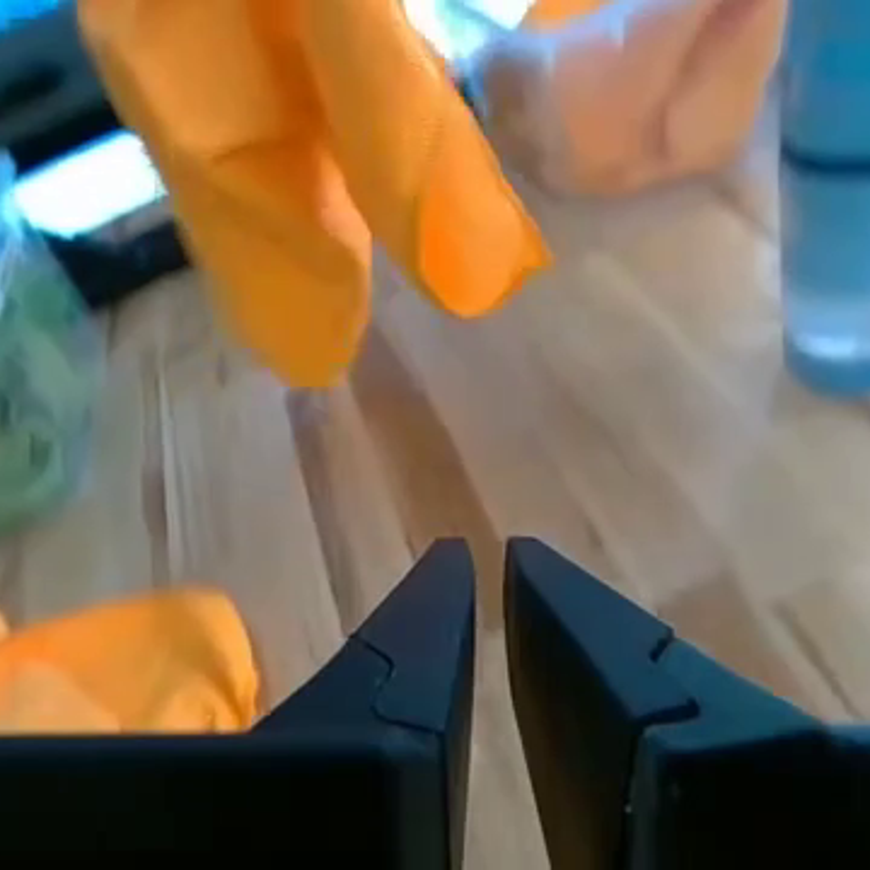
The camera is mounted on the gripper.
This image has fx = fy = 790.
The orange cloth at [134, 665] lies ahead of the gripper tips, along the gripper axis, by 23 cm.
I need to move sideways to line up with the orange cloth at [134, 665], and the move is 16 cm to the left.
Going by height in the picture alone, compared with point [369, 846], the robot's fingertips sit higher.
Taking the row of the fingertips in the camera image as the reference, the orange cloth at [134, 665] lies below it.
